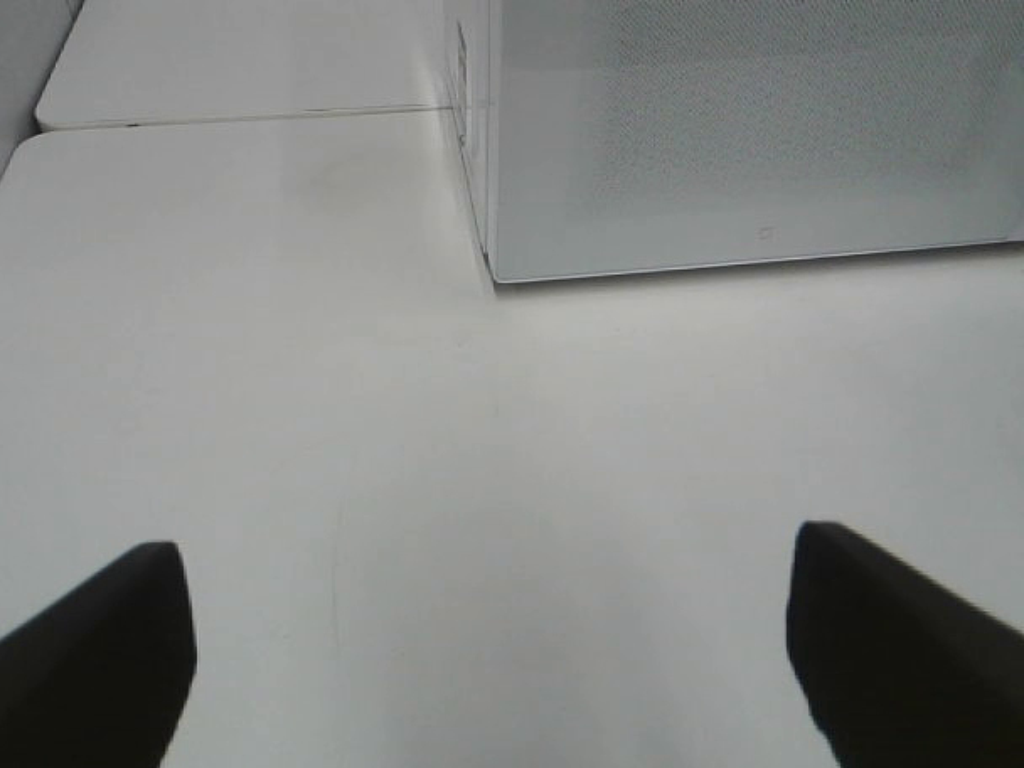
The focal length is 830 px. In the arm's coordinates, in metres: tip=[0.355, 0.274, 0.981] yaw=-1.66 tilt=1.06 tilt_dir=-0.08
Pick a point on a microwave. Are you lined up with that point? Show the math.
Microwave: pixel (644, 135)
Going straight down, the gripper lands: below the picture
Offset right in the picture: about 0.091 m
Offset up in the picture: about 0.341 m
Picture right, in the arm's axes = (cos(yaw), sin(yaw)) = (cos(-1.66), sin(-1.66)) = (-0.089, -0.996)
Picture up, in the arm's axes = (-sin(yaw), cos(yaw)) = (0.996, -0.089)
Move = offset right * picture right + offset up * picture up = 0.091 * (-0.089, -0.996) + 0.341 * (0.996, -0.089) = (0.332, -0.121) m
Target = tip + move = (0.355, 0.274) + (0.332, -0.121) = (0.687, 0.153) m
Distance to move = sqrt(0.332^2 + (-0.121)^2) = 0.353 m
Lined up (within 0.02 m)? 0.353 >= 0.02, so no
